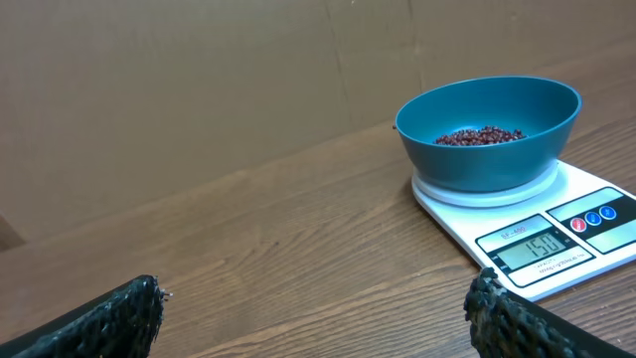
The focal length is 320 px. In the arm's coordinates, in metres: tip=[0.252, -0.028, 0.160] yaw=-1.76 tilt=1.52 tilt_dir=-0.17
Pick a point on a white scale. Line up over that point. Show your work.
White scale: at (547, 230)
Going straight down, the gripper lands: below the picture
Gap right in the picture ≈ 0.164 m
Gap up in the picture ≈ 0.155 m
Picture right, in the arm's axes = (cos(yaw), sin(yaw)) = (cos(-1.76), sin(-1.76)) = (-0.188, -0.982)
Picture up, in the arm's axes = (-sin(yaw), cos(yaw)) = (0.982, -0.188)
Move = gap right × picture right + gap up × picture up = 0.164 × (-0.188, -0.982) + 0.155 × (0.982, -0.188) = (0.121, -0.190) m
Target = tip + move = (0.252, -0.028) + (0.121, -0.190) = (0.373, -0.218) m
Length of the move = √(0.121² + (-0.190)²) = 0.225 m
Lined up to begin with (within 0.02 m)? 0.225 ≥ 0.02, so no
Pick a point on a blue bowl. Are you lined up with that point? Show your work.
Blue bowl: at (529, 103)
Going straight down, the gripper lands: below the picture
Gap right in the picture ≈ 0.216 m
Gap up in the picture ≈ 0.286 m
Picture right, in the arm's axes = (cos(yaw), sin(yaw)) = (cos(-1.76), sin(-1.76)) = (-0.188, -0.982)
Picture up, in the arm's axes = (-sin(yaw), cos(yaw)) = (0.982, -0.188)
Move = gap right × picture right + gap up × picture up = 0.216 × (-0.188, -0.982) + 0.286 × (0.982, -0.188) = (0.240, -0.266) m
Target = tip + move = (0.252, -0.028) + (0.240, -0.266) = (0.492, -0.294) m
Length of the move = √(0.240² + (-0.266)²) = 0.358 m
Lined up (within 0.02 m)? 0.358 ≥ 0.02, so no
